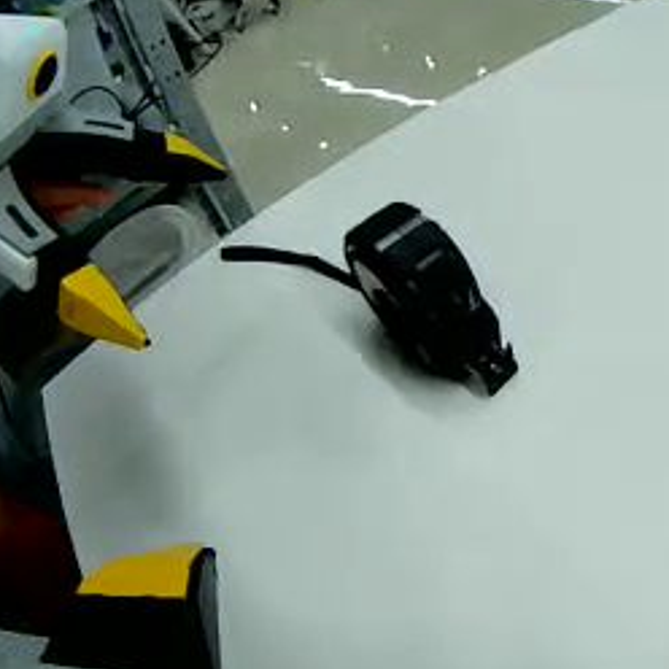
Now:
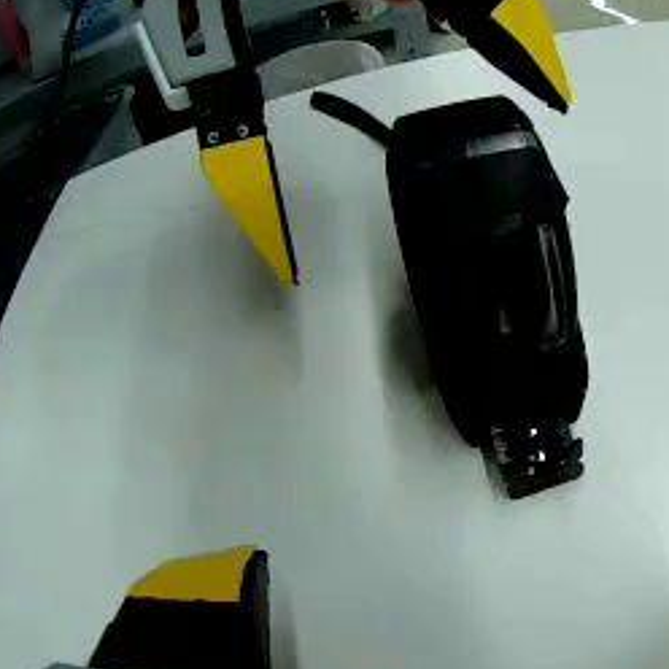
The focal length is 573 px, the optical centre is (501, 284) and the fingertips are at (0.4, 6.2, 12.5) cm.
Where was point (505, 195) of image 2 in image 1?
[426, 247]
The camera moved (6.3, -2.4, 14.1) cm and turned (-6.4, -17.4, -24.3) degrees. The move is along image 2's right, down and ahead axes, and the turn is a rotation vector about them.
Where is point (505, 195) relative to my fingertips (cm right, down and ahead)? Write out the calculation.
Same point in image 1: (426, 247)
Lens distortion: small
Without the rotation = (426, 247) rotated by (6.4, 17.4, 24.3) degrees = (633, 191)
Disparity in x = 633 - 505 = 128 px
Pixels from centre = 633 - 501 = 132 px
Depth = (focal length × move right - pixels from centre × move ahead) / disparity = (573 × 6.3 - 132 × 14.1) / 128 = (3609.9 - 1861.2) / 128 = 1748.7 / 128 = 13.7 cm
Right of the camera = (x - centre x) × depth / focal length = (505 - 501) × 13.7 / 573 = 0.1 cm
Down from the camera = (y - centre y) × depth / focal length = (195 - 284) × 13.7 / 573 = -2.1 cm
From the fingertips = (right, down, depth) - fingertips = (0.1, -2.1, 13.7) - (0.4, 6.2, 12.5) = (-0.3, -8.3, 1.2) cm
Between the fingers? no
